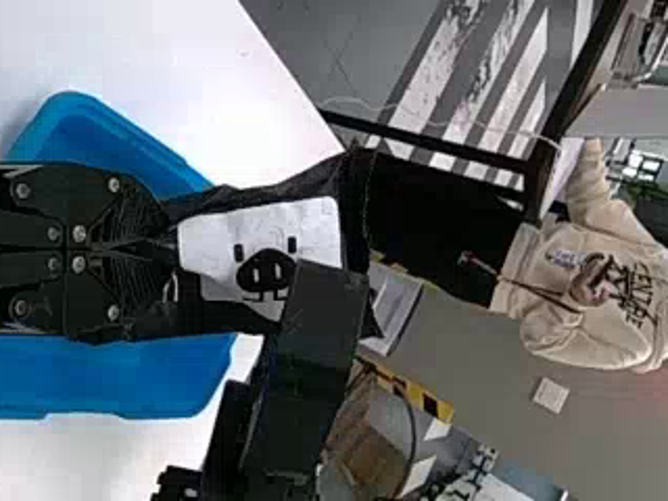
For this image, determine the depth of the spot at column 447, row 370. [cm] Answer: About 232 centimetres.
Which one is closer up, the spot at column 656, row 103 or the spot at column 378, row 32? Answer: The spot at column 656, row 103.
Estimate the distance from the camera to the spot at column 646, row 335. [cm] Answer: About 140 centimetres.
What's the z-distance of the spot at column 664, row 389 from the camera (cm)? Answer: About 195 centimetres.
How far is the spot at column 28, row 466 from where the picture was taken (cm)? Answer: About 41 centimetres.
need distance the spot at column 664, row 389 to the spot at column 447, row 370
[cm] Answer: About 89 centimetres.
